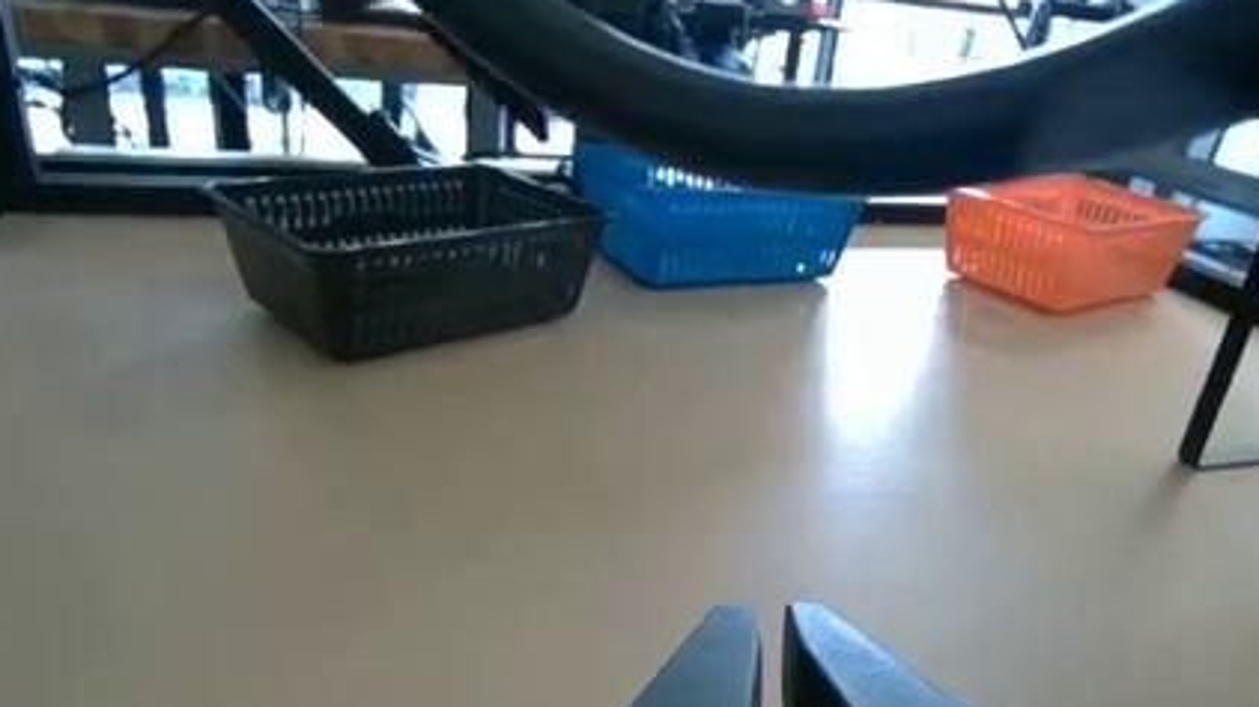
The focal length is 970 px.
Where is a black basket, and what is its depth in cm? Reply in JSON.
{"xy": [407, 246], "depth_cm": 40.6}
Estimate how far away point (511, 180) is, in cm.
53.4
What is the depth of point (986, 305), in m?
0.608
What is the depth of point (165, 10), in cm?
135.9
